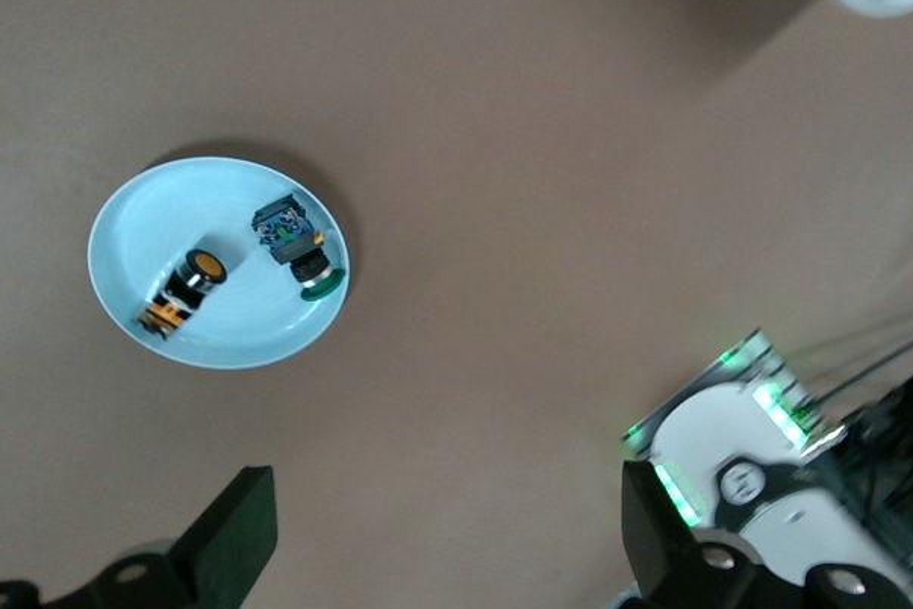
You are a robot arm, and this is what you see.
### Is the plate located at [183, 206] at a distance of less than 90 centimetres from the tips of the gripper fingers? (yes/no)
Yes

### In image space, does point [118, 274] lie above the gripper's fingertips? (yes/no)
Yes

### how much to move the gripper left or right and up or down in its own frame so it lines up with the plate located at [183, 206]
Left by 21.9 centimetres, up by 7.2 centimetres

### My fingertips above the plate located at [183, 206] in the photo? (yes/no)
No

